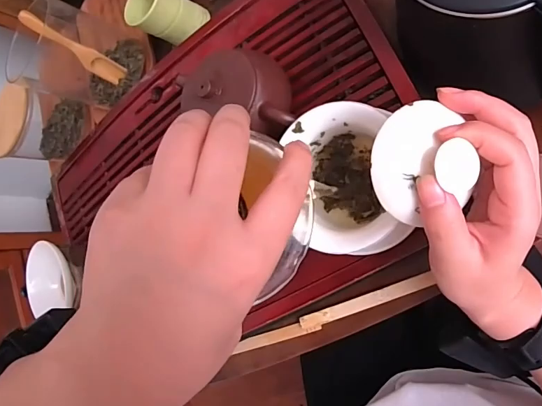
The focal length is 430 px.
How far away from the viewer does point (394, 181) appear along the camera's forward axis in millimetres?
205

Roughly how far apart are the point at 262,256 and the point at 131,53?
0.415m

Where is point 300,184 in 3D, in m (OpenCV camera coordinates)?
(0.013, -0.008, 0.199)

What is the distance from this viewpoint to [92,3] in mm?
566

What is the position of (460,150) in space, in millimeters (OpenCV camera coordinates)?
(89, -27, 190)

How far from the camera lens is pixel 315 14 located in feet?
1.085

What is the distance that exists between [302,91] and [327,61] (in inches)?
1.21

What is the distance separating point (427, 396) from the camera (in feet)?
1.117

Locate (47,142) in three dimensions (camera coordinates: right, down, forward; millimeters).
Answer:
(-321, -87, 546)

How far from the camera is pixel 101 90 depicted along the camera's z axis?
1.667 feet

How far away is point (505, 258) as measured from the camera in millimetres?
202

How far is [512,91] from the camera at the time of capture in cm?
26.6

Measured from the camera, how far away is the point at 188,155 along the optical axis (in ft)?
0.589

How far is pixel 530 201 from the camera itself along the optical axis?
186 mm
